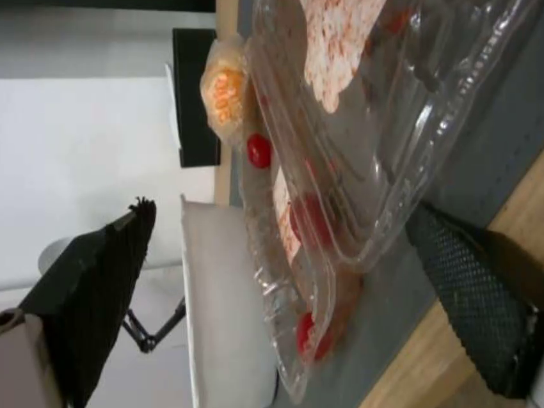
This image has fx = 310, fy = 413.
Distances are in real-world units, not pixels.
spatial distance the spot at (201,340) to the spot at (41,1): 745 millimeters.
nearer of the spot at (40,201) and the spot at (201,340): The spot at (201,340).
the spot at (470,153) / the spot at (470,332) distance: 42 millimeters.
